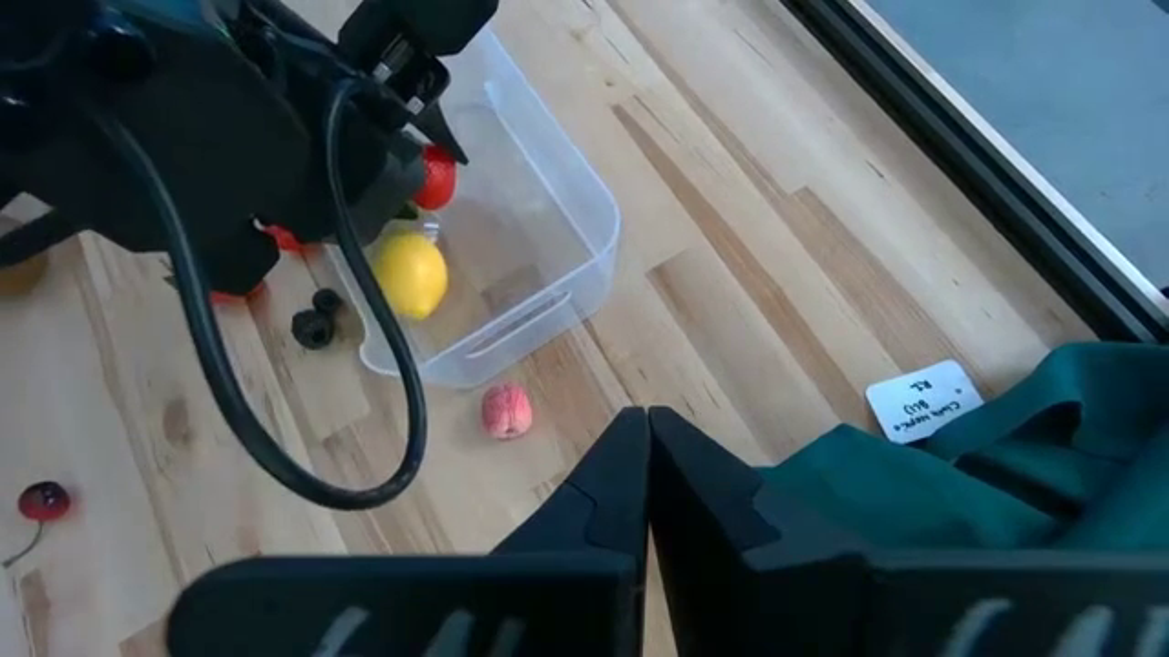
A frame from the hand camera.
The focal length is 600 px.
### To put the dark berry located at (327,323) where the pink fruit located at (508,411) is, should it go right or left in the photo?
Right.

### Given a 6.1 cm finger opening, is the pink fruit located at (508,411) too wide? Write 1 for yes and 0 for no.
0

